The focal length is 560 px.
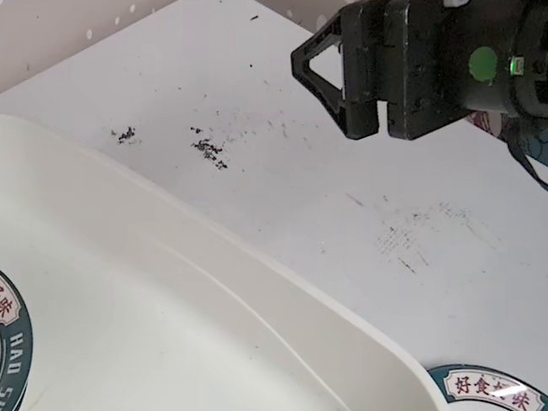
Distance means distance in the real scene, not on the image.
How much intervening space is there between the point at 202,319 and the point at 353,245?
0.184 m

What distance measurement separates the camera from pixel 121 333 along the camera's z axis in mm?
444

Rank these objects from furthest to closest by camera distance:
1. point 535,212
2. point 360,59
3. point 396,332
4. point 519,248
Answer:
point 535,212 > point 519,248 > point 396,332 > point 360,59

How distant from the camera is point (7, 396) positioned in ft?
1.168

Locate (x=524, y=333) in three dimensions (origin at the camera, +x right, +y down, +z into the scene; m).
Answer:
(0.216, 0.111, 0.559)

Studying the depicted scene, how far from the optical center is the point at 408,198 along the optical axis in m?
0.646

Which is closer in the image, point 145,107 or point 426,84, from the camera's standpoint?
point 426,84

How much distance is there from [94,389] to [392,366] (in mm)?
216

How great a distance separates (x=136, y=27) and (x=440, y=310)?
48.8cm

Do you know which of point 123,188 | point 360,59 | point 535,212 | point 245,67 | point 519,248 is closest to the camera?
point 360,59

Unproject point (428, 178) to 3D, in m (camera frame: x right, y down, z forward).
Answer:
(0.158, -0.022, 0.676)

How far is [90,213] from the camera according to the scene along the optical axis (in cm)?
47.4

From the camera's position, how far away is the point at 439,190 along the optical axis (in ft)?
2.193

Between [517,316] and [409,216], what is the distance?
0.131m

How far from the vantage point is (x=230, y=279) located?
1.448 feet

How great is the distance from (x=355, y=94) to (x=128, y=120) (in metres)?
0.360

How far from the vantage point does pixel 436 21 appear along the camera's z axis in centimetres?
31.7

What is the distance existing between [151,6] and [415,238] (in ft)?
1.493

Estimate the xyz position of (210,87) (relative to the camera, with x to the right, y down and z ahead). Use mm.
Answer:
(-81, -128, 697)

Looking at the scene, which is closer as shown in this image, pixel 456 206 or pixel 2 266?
pixel 2 266

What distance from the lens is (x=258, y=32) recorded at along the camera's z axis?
0.802 m

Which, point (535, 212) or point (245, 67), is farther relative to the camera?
point (245, 67)

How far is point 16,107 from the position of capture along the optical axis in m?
0.596
